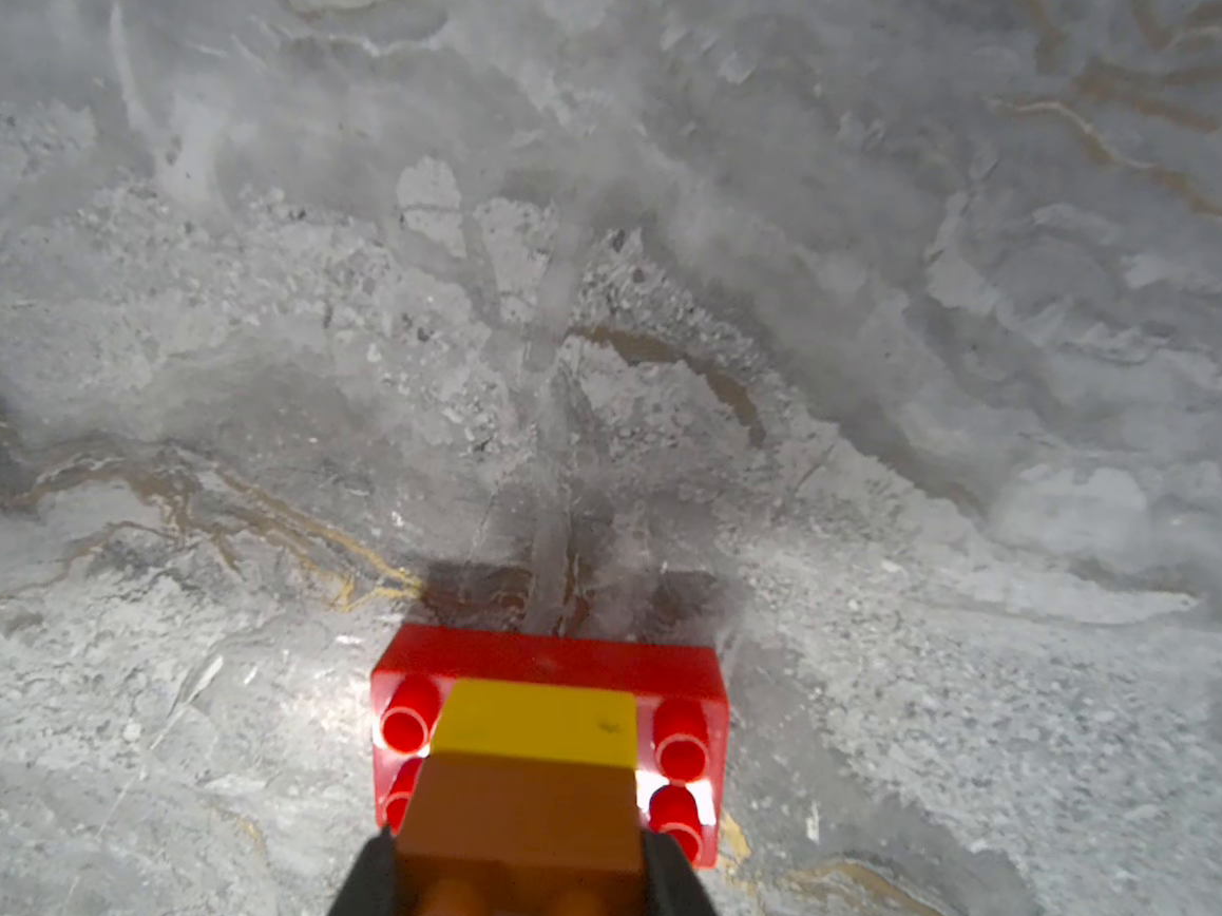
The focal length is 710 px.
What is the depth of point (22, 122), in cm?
13.1
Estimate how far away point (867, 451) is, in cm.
12.6
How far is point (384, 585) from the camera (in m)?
0.14
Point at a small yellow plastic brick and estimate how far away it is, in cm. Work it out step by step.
Position in the image: (504, 719)
Opposite edges: (442, 715), (636, 731)
Span in the image = √((636 - 442)² + (731 - 715)²) = 195 px
True span ≈ 3.0 cm
Depth = focal length · true span / span in the image = 710 · 3.0 / 195 = 10.9 cm
